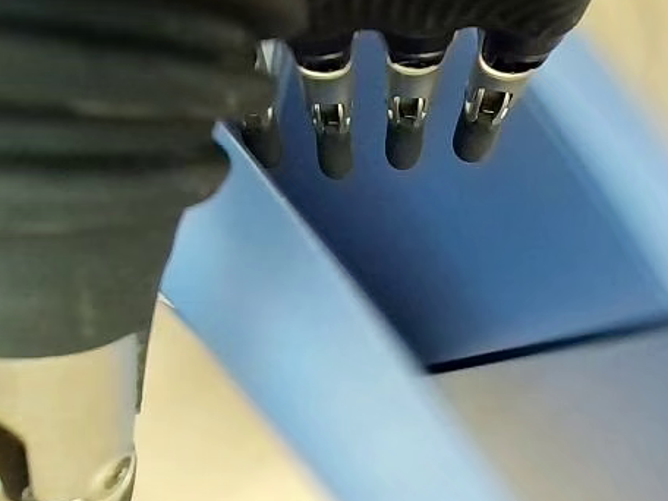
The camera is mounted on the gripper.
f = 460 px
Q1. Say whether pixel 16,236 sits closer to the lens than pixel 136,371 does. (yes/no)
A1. yes

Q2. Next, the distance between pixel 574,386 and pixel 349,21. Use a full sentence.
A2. The distance from pixel 574,386 to pixel 349,21 is 22.1 cm.

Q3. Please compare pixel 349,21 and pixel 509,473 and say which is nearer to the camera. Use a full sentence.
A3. Of pixel 509,473 and pixel 349,21, the one nearer the lens is pixel 349,21.

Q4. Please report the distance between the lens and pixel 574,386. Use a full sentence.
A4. The camera is separated from pixel 574,386 by 23.5 cm.

